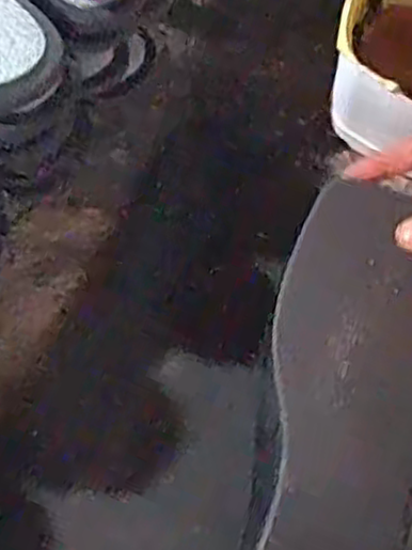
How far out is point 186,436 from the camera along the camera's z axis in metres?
0.487

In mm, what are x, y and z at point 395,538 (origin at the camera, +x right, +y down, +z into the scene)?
(112, 153, 483)

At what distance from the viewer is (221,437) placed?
487 mm

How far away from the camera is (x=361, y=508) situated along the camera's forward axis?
1.605 feet

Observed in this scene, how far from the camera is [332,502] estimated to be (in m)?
0.489

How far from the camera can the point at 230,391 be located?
495 mm

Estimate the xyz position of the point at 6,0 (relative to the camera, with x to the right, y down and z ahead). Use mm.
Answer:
(-106, -147, 412)

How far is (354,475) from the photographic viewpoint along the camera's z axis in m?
0.496

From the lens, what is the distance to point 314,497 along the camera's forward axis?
49.0 cm

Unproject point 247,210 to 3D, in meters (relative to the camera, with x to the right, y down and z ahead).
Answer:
(0.027, -0.042, 0.505)

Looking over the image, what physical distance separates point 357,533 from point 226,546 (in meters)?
0.078

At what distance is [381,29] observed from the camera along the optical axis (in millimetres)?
545

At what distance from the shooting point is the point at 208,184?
0.499m
